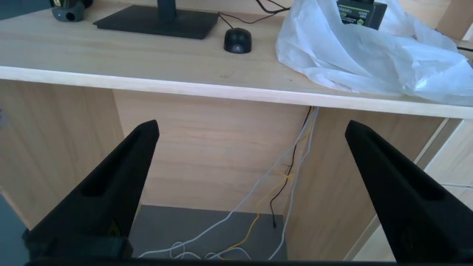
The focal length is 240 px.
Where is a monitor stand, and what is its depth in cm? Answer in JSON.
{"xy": [168, 21], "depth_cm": 49.9}
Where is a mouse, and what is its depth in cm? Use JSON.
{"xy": [237, 45], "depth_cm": 40.4}
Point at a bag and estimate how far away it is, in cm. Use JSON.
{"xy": [397, 60], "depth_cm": 24.6}
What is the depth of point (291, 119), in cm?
84.6
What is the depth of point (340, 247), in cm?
60.8
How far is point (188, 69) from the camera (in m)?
0.344
